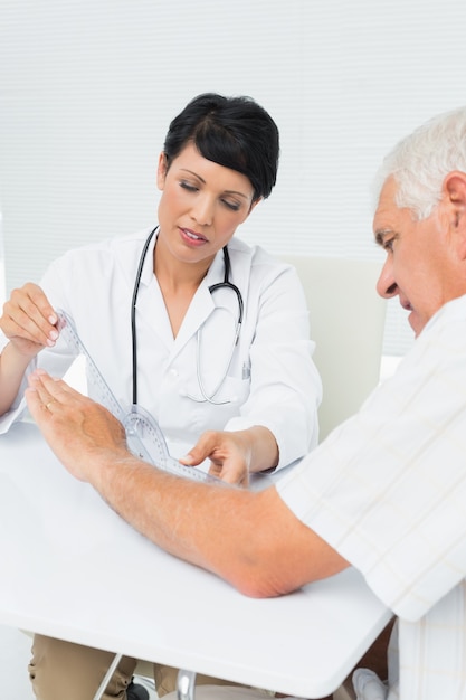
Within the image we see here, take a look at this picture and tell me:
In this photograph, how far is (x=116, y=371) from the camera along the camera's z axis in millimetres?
1729

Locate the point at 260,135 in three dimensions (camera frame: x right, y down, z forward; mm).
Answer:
(56, -429, 1643)

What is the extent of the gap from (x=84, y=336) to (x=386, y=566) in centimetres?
107

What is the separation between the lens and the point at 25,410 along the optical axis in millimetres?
1607

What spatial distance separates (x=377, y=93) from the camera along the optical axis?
3502 mm

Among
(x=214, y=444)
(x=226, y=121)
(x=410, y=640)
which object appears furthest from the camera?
(x=226, y=121)

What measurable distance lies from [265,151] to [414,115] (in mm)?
2037

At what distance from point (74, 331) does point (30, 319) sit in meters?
0.22

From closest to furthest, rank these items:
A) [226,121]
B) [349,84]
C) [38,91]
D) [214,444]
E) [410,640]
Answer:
[410,640] < [214,444] < [226,121] < [349,84] < [38,91]

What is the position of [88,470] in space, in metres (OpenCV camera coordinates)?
(-0.20, 0.16, 1.12)

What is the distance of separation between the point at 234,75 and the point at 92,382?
2.47 meters

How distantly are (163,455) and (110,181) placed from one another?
3049 millimetres

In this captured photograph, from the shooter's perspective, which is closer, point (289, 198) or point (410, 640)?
point (410, 640)

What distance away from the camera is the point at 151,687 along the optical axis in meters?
2.03

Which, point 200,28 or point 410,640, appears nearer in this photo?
point 410,640

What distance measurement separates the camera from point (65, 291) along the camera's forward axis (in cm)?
175

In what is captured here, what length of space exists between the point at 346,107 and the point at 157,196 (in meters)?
1.03

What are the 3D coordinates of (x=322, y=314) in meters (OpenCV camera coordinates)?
(0.20, -0.08, 1.88)

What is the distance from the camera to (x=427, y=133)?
1012 mm

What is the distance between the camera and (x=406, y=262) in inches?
40.1

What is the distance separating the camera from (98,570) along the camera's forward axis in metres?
0.97

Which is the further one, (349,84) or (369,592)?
(349,84)

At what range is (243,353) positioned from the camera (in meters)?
1.70
